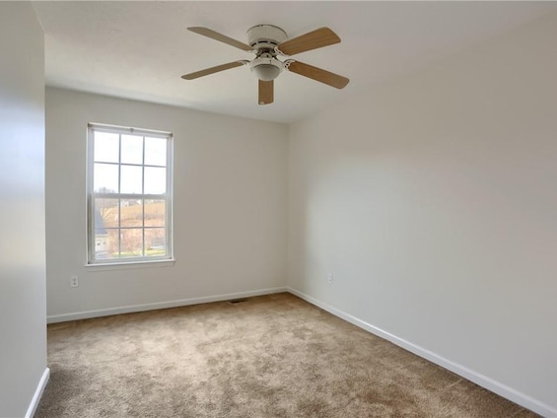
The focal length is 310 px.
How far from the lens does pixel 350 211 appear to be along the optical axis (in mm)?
3481

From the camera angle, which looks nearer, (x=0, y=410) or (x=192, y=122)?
(x=0, y=410)

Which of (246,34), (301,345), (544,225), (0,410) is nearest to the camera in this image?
(0,410)

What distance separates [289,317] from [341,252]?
96cm

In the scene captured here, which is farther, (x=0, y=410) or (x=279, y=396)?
(x=279, y=396)

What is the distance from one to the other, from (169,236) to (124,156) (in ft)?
3.62

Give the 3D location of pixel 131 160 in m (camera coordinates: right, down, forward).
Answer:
(-1.78, -0.59, 3.90)

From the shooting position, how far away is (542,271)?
1878 millimetres

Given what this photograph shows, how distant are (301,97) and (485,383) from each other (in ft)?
10.0

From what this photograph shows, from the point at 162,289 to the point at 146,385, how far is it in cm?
180

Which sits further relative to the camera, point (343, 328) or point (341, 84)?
point (343, 328)

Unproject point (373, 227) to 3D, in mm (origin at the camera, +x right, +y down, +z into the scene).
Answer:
(976, 188, 3176)

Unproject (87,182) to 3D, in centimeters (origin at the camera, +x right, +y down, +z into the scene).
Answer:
(-215, -29, 365)

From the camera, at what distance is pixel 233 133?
4358 millimetres

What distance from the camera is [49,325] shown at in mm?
3389

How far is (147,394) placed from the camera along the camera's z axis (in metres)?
2.17

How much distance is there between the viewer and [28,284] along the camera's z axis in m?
1.93

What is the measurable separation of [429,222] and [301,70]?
1.62 m

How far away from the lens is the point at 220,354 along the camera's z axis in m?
2.74

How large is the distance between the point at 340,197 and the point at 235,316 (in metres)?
1.85

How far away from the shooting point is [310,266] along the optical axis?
4211 mm

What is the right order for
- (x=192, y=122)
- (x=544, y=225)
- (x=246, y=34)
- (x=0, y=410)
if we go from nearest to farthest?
(x=0, y=410) < (x=544, y=225) < (x=246, y=34) < (x=192, y=122)

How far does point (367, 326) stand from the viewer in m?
3.23
